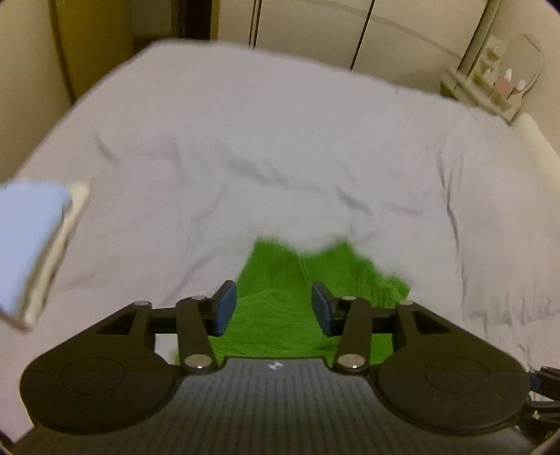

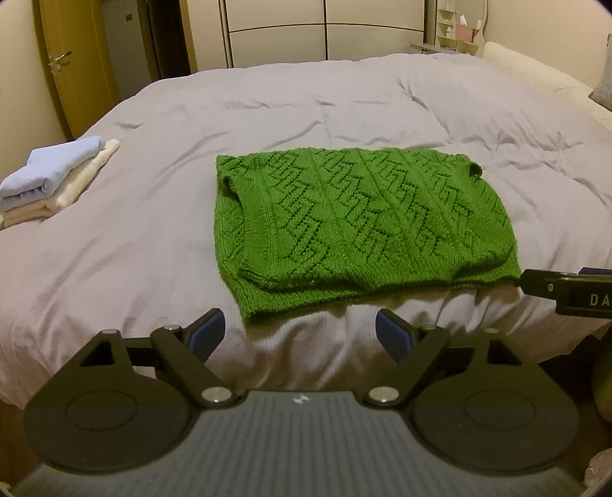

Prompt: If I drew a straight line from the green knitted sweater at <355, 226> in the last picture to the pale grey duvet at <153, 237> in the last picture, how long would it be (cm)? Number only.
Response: 25.7

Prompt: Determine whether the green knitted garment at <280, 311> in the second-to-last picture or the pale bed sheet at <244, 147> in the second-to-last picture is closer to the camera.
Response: green knitted garment

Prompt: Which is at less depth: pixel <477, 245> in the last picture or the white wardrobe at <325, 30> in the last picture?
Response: pixel <477, 245> in the last picture

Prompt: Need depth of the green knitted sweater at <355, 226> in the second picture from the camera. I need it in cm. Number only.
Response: 30.6

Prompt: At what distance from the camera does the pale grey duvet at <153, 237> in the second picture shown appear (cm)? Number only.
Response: 34.0

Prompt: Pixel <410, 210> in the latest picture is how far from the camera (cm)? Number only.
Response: 31.7

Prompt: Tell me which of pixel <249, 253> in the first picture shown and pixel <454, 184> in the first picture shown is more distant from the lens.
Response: pixel <454, 184> in the first picture shown

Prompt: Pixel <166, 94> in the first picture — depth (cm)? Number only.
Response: 64.2

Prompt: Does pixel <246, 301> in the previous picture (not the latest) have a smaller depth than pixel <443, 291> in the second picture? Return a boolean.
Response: False

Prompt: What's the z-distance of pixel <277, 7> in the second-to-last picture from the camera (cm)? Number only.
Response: 138.5

